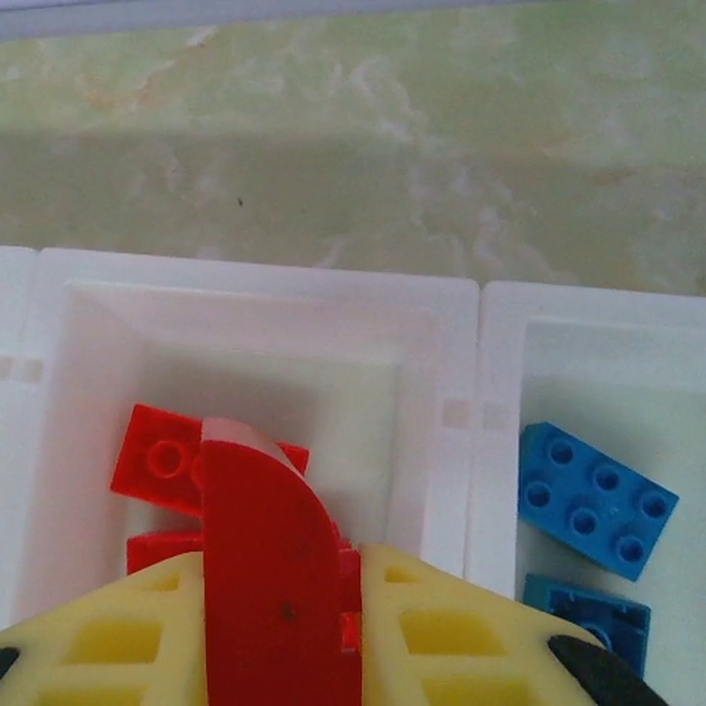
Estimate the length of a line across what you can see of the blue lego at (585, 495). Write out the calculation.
Real span ≈ 3.2 cm
Opposite edges: (560, 540), (608, 456)
Span in the image = √((608 − 560)² + (540 − 456)²) = 97 px
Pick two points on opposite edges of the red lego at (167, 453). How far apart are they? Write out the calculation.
Real span ≈ 3.2 cm
Opposite edges: (154, 504), (179, 414)
Span in the image = √((179 − 154)² + (504 − 414)²) = 93 px
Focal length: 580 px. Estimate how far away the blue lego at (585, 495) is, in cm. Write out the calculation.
Depth = focal length × real span ÷ span in the image = 580 × 3.2 ÷ 97 = 19.1 cm
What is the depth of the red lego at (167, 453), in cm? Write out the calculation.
Depth = focal length × real span ÷ span in the image = 580 × 3.2 ÷ 93 = 20.0 cm
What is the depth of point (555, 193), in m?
0.229
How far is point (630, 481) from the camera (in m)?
0.186
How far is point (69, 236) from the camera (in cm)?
24.8
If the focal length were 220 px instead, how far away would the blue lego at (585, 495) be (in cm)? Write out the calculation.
Depth = focal length × real span ÷ span in the image = 220 × 3.2 ÷ 97 = 7.3 cm
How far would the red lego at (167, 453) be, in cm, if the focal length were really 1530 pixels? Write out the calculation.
Depth = focal length × real span ÷ span in the image = 1530 × 3.2 ÷ 93 = 52.6 cm
